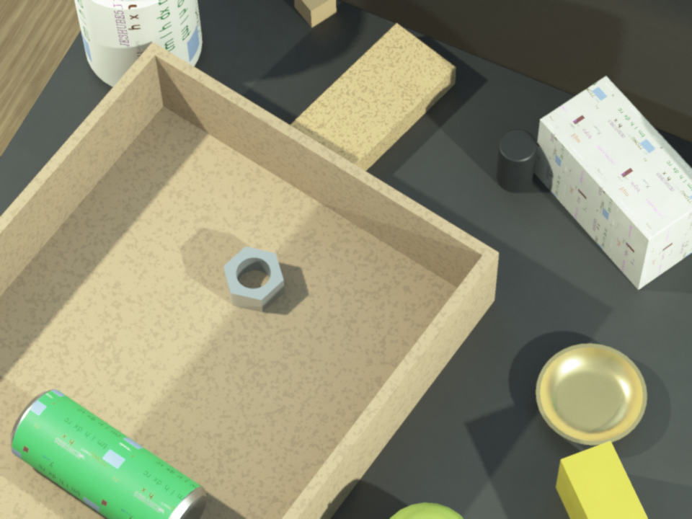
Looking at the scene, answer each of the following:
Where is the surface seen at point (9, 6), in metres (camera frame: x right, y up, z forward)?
(-0.411, 0.308, 2.889)

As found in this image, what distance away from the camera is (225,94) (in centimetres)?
169.2

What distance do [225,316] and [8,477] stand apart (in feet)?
0.63

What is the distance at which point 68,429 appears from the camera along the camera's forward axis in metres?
1.60

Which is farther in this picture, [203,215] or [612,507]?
[203,215]

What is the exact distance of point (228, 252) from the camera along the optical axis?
171.5 cm

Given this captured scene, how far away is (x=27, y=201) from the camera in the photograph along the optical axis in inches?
65.14

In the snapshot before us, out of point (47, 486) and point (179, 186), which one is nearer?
point (47, 486)

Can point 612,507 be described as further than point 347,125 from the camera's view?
No

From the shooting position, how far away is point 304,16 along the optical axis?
1805 millimetres

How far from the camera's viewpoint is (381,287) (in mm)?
1700

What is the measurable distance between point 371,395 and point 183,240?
0.18m

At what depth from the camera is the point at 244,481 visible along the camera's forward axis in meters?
1.63

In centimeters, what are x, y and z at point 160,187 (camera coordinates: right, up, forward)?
(-13.6, 5.3, 174.0)

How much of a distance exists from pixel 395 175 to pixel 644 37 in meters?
0.22

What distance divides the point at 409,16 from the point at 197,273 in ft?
1.08

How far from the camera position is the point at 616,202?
164.3 centimetres
